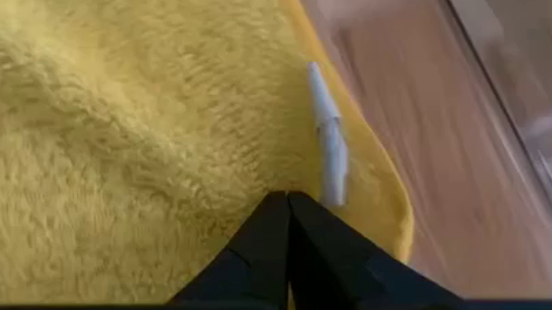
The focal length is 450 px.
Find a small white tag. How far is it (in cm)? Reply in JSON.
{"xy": [327, 140], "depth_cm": 11.0}
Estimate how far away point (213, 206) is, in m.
0.106
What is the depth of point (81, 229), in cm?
10.2
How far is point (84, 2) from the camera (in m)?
0.108
